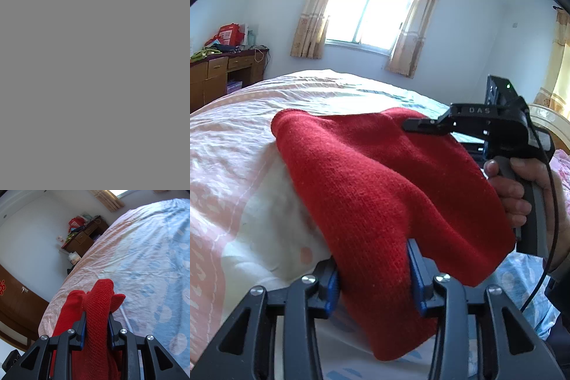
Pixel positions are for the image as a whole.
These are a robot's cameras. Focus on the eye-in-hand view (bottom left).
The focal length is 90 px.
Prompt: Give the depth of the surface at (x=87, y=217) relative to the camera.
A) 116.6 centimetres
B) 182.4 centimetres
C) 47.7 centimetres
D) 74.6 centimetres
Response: B

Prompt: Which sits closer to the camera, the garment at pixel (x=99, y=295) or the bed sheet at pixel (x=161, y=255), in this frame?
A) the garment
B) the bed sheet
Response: A

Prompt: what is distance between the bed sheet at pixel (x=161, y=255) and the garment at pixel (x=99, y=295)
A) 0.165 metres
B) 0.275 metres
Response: A

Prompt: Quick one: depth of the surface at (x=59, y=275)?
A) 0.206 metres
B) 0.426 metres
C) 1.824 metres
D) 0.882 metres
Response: C

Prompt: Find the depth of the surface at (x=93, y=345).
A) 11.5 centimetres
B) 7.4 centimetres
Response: B

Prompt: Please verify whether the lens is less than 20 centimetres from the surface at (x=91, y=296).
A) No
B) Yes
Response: B

